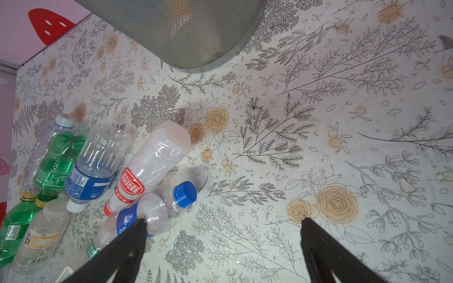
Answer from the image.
How deep is the red-label bottle at (147,169) relative to the fingertips, in the gripper's pointing direction, in centimeters? No need to be exact. Spell it out. Twelve centimetres.
How far ahead along the tool axis is the green soda bottle at (56,161) from the TCP, in centimeters? No need to be exact. Spell it out. Twenty-one centimetres.
Would the gripper have to move left or right to meet the blue-label bottle at (91,176)? Left.
